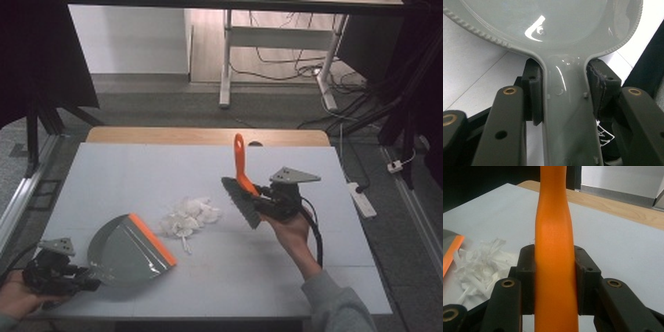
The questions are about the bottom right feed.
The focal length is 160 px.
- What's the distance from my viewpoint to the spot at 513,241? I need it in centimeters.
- 32.8 cm
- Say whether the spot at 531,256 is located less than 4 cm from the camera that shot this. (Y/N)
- N
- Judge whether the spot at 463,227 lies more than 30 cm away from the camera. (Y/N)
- Y
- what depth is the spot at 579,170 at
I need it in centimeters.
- 173.9 cm
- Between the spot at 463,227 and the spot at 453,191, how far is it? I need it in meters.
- 0.775 m
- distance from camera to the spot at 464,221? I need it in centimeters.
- 40.4 cm
